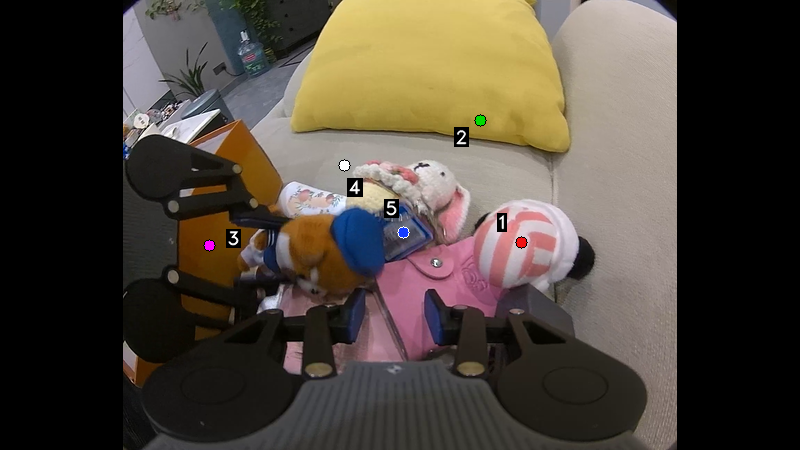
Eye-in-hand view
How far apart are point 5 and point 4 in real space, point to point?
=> Approximately 19.1 centimeters.
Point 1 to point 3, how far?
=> Roughly 25.3 centimeters.
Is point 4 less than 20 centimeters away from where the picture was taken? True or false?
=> false
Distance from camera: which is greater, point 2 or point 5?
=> It would be point 2.
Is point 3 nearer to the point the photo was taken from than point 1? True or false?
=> false
